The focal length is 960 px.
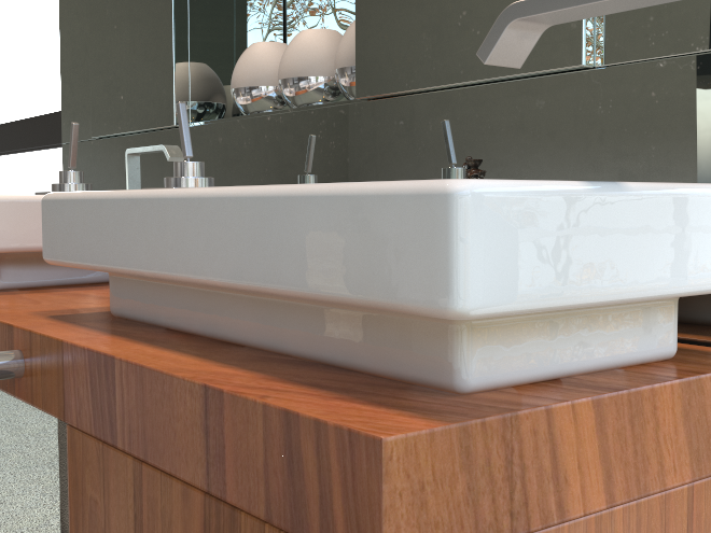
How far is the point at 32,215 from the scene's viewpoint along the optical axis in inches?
58.3

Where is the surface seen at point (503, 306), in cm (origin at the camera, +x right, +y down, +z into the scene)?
(9, 3, 60)

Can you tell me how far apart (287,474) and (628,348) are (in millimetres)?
301

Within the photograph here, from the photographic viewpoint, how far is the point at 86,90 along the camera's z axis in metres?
2.11

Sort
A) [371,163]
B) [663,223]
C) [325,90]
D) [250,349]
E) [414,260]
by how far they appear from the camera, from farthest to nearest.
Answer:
[325,90] > [371,163] > [250,349] > [663,223] > [414,260]

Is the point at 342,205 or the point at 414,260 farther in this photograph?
the point at 342,205

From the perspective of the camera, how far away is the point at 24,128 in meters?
2.70

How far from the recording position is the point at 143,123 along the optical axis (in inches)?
72.3

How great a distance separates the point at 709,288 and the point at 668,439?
0.41 feet

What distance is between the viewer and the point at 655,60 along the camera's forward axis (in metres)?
0.93

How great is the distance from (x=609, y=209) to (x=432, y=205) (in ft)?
0.48

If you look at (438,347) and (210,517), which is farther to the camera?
(210,517)

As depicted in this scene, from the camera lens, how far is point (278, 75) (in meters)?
1.53

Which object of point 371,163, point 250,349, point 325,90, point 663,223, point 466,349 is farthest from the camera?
point 325,90

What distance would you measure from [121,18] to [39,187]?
265cm

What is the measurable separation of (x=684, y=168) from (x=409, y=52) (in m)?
0.42

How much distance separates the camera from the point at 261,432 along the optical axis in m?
0.65

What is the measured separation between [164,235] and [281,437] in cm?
33

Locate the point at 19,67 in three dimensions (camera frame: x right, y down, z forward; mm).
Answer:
(-1566, -931, 4513)

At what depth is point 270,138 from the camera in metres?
1.51

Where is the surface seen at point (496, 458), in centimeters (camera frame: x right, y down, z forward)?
(9, 12, 60)

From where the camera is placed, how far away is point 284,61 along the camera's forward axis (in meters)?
1.51

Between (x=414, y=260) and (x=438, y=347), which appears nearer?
(x=414, y=260)
